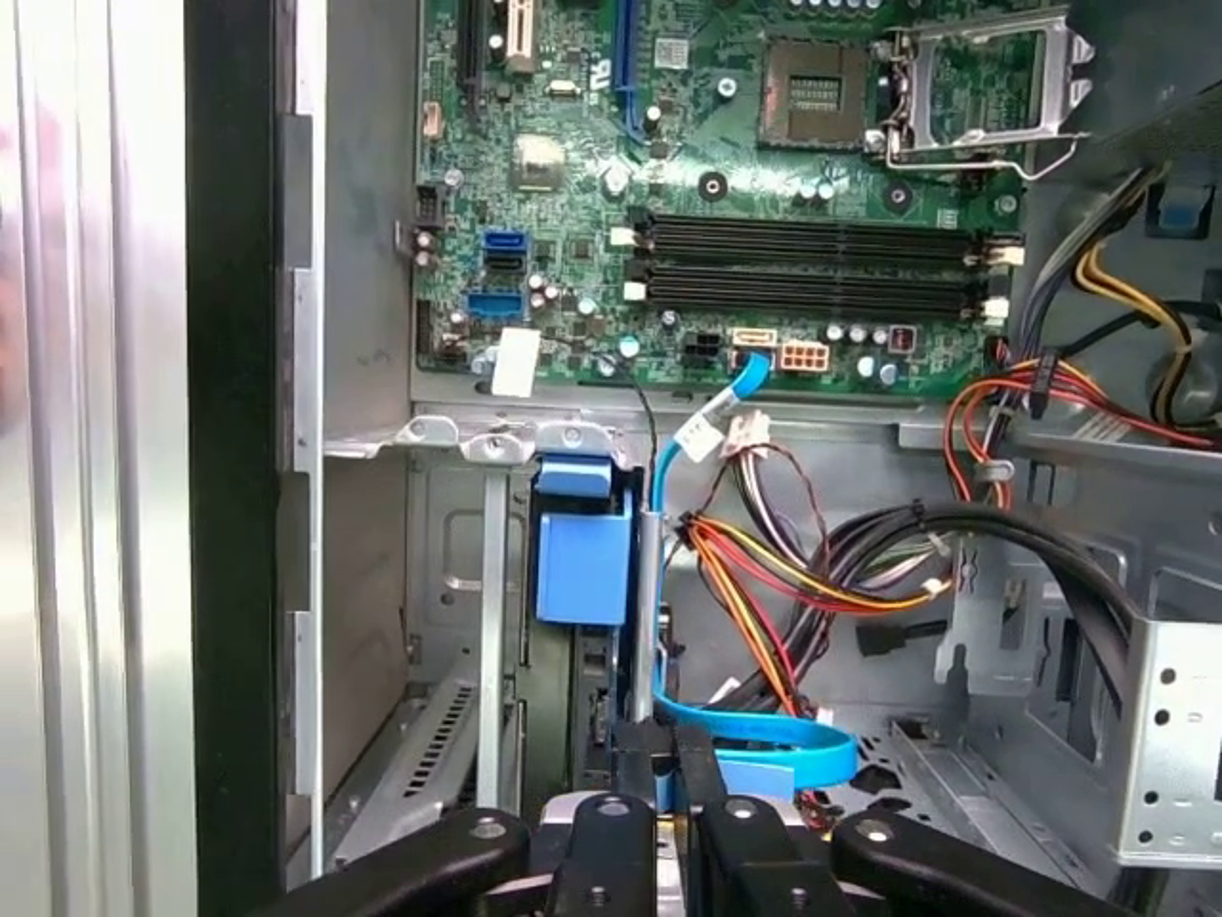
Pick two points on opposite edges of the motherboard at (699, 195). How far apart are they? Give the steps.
Real size: about 24.7 cm
Edge pixels: (415, 191), (1021, 200)
Size in pixels = sqrt((1021 - 415)^2 + (200 - 191)^2) = 606 px
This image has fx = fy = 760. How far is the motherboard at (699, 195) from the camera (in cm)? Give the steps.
Depth = focal length * real size / size in pixels = 760 * 24.7 / 606 = 31.0 cm
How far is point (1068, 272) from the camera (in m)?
0.299
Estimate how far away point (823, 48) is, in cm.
30.2
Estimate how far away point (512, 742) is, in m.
0.194
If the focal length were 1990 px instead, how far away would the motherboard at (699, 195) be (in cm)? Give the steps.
Depth = focal length * real size / size in pixels = 1990 * 24.7 / 606 = 81.1 cm
